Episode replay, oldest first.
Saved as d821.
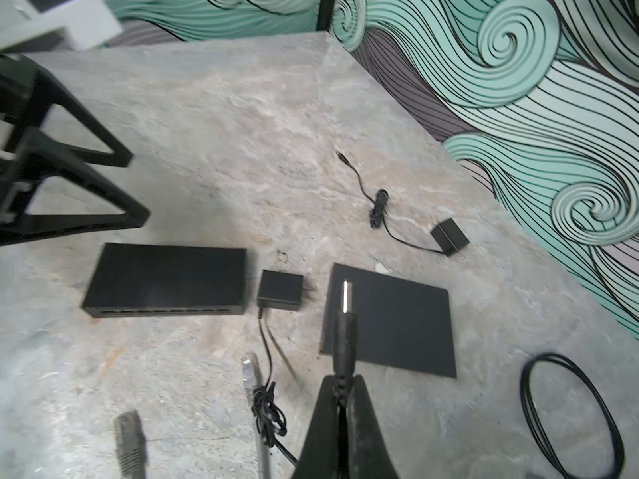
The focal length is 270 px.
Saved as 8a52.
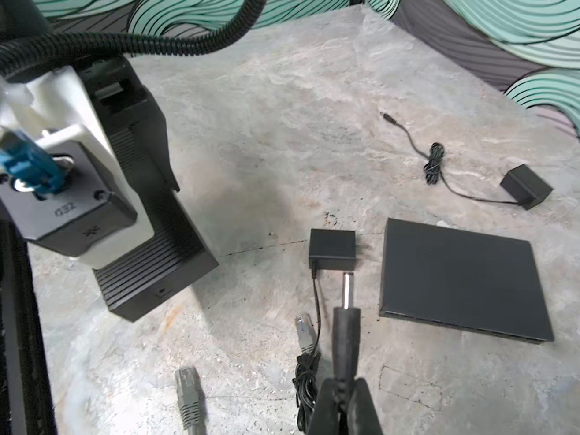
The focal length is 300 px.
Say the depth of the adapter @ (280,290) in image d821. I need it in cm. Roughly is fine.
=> 31 cm
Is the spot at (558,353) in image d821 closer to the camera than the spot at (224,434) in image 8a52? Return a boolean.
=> false
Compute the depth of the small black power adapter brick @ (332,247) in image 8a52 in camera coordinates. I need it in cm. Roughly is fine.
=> 30 cm
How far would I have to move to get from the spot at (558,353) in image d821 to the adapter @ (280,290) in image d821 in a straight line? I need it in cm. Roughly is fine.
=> 41 cm
